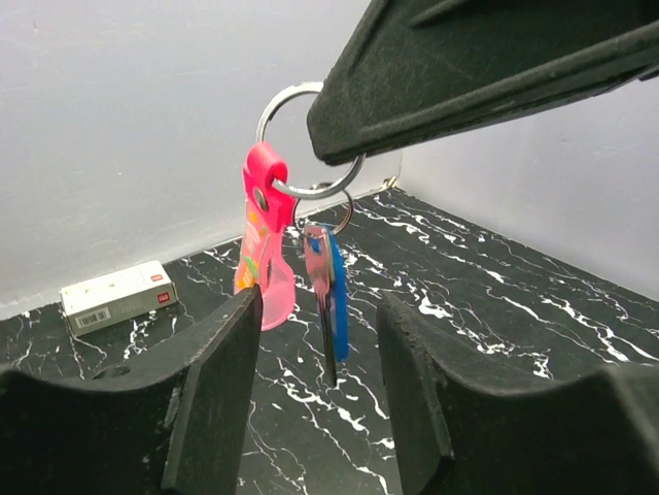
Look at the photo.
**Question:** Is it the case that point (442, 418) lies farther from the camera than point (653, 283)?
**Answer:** no

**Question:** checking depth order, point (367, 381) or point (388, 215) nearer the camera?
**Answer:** point (367, 381)

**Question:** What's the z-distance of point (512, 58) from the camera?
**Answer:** approximately 8.6 cm

